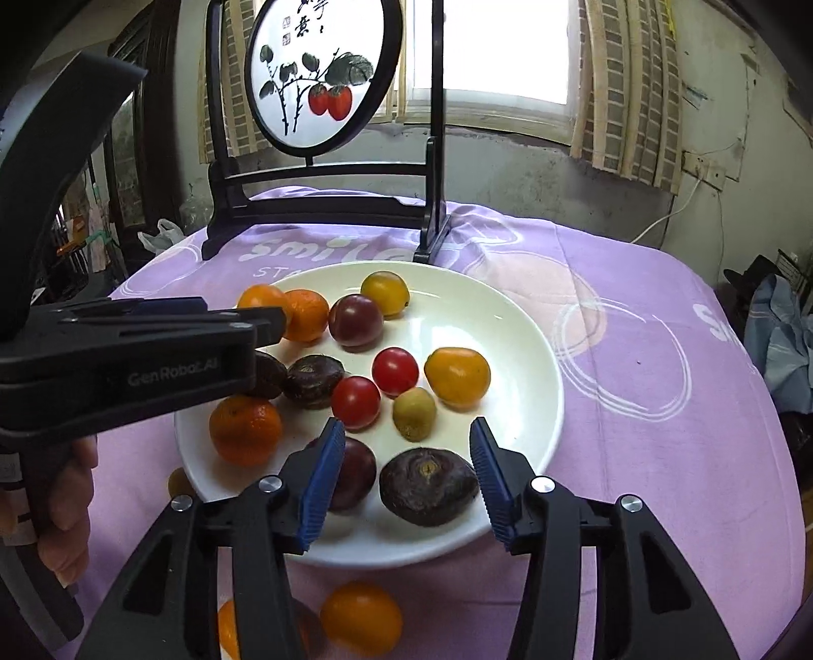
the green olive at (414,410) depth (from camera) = 16.8 cm
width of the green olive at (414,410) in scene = 2.6 cm
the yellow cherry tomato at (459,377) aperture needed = 3.8 cm
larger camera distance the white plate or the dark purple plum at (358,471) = the white plate
